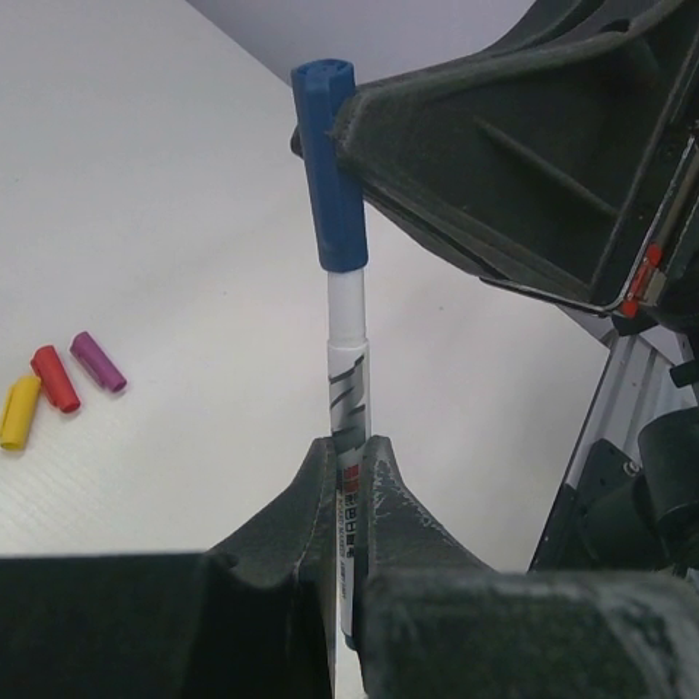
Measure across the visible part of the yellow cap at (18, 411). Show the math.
Real size ≈ 4.3 cm
Endpoints: (7, 450), (29, 375)
Size in the image = sqrt((29 - 7)^2 + (450 - 375)^2) = 78 px
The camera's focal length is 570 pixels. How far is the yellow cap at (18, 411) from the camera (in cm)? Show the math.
Distance = focal length * real size / size in the image = 570 * 4.3 / 78 = 31.4 cm
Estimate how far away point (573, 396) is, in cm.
54.2
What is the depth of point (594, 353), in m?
0.602
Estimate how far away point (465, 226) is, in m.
0.130
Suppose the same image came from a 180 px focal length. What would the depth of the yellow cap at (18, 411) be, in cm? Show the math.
Distance = focal length * real size / size in the image = 180 * 4.3 / 78 = 9.9 cm
